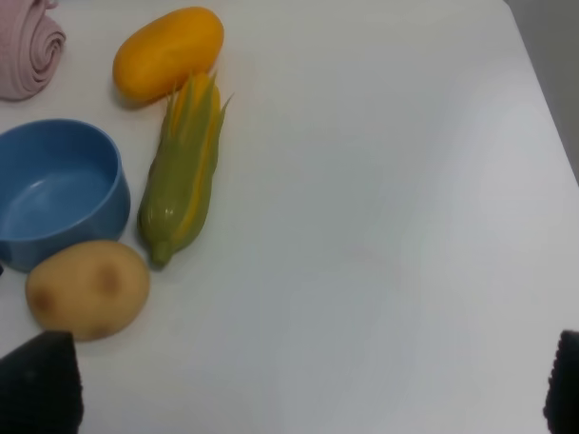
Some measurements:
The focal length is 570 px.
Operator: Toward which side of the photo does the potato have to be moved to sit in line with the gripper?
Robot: right
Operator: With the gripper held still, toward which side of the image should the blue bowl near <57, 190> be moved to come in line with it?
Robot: right
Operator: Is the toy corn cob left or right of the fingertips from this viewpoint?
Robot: left
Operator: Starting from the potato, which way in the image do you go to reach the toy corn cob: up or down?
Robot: up
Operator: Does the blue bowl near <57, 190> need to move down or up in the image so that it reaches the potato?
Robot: down
